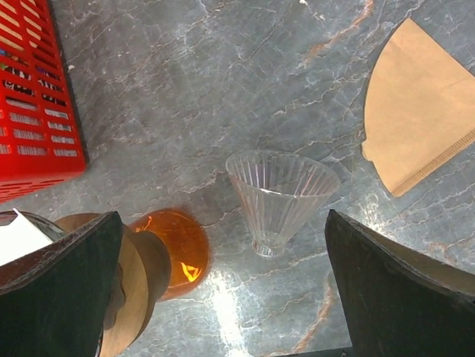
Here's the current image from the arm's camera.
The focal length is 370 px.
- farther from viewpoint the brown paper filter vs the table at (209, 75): The table.
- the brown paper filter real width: 11.0 centimetres.
